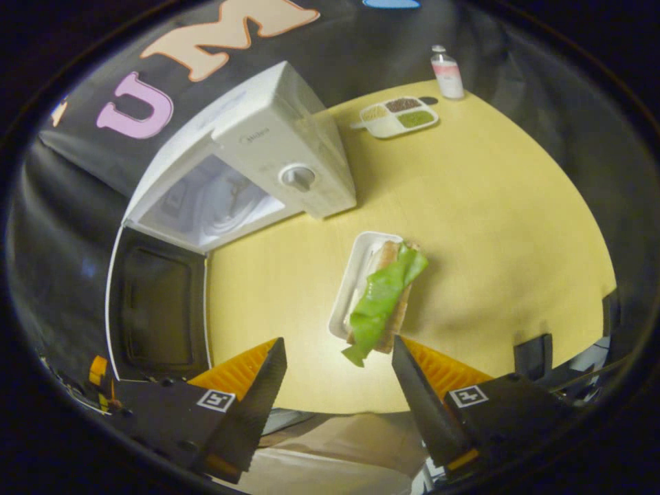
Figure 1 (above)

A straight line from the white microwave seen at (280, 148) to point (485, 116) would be 456 mm long.
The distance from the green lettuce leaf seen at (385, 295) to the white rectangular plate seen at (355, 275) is 141 mm.
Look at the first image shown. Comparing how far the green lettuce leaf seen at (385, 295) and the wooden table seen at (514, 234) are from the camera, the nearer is the green lettuce leaf.
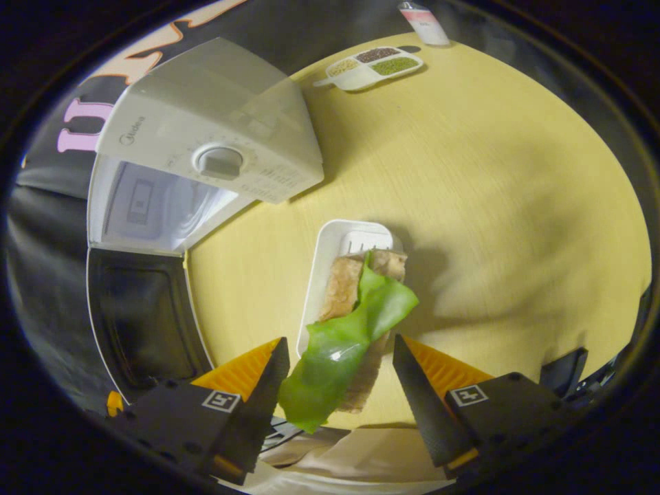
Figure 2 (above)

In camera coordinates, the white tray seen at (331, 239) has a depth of 226 mm.
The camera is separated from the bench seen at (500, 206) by 164 mm.
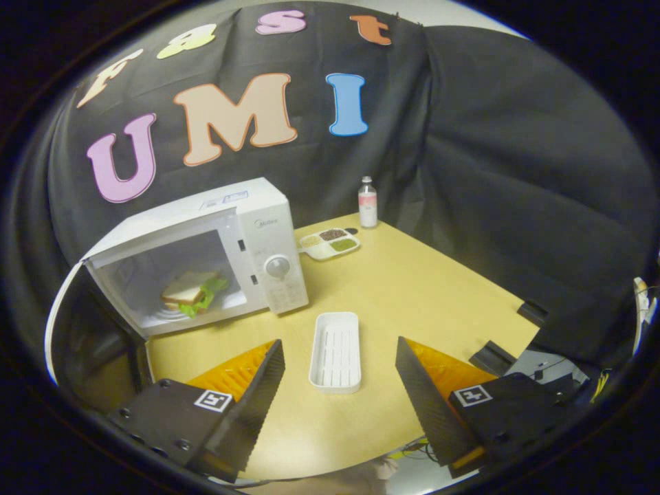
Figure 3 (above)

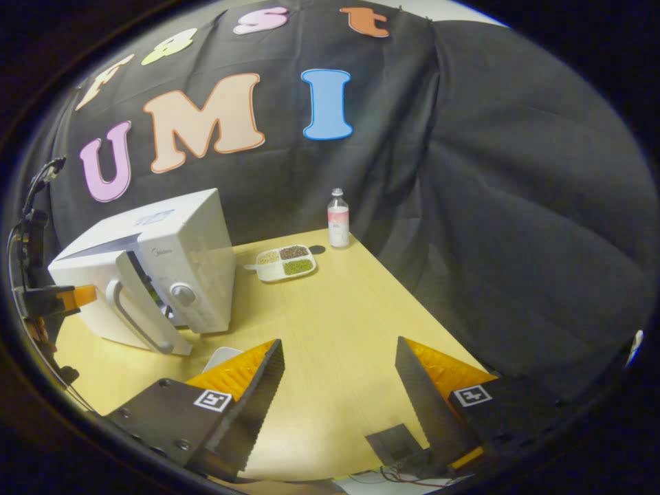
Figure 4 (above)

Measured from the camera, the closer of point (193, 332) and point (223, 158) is point (193, 332).
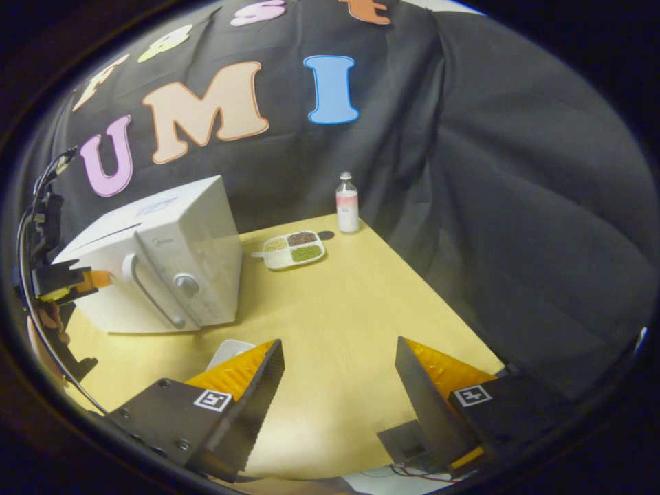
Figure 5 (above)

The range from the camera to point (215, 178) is 452 mm.
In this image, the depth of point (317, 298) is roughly 427 mm.
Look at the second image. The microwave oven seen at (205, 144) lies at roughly 140 mm from the camera.
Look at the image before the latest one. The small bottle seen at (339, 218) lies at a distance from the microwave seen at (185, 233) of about 426 mm.
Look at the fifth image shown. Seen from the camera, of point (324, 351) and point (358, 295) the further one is point (358, 295).
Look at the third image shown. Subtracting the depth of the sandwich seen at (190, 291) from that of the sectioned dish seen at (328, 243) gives 313 mm.
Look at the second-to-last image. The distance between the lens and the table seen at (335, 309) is 433 mm.
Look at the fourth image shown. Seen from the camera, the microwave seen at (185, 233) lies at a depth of 273 mm.
